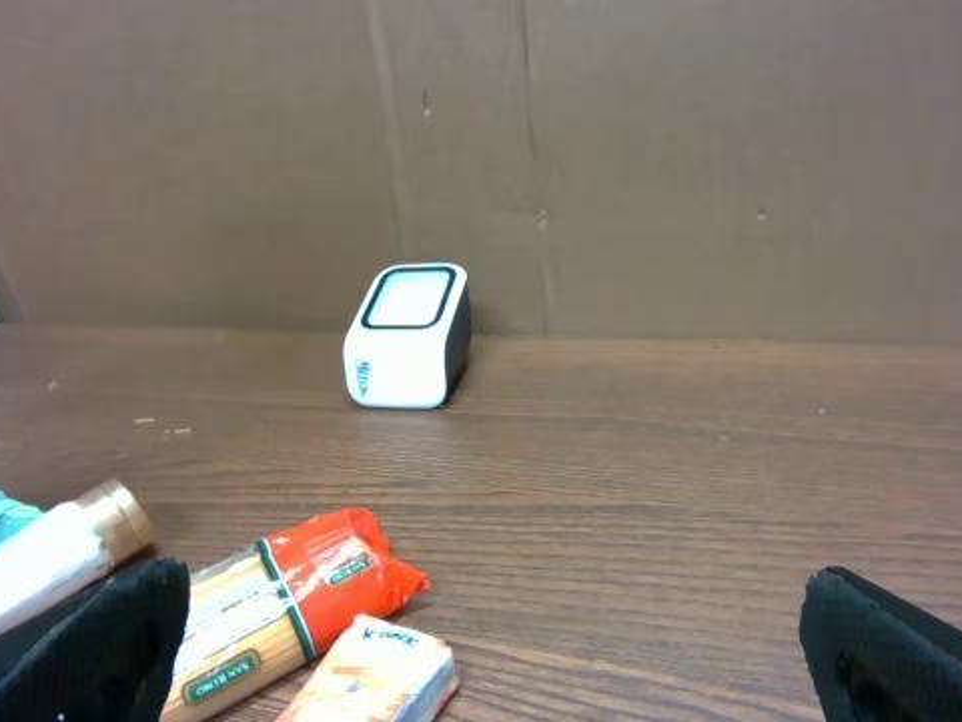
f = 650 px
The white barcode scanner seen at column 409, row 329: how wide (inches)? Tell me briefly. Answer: Around 4.2 inches across.
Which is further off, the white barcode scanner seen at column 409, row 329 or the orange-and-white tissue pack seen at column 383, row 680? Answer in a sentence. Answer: The white barcode scanner lies farther out.
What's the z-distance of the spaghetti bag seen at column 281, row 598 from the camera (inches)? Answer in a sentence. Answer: I'd say 12.3 inches.
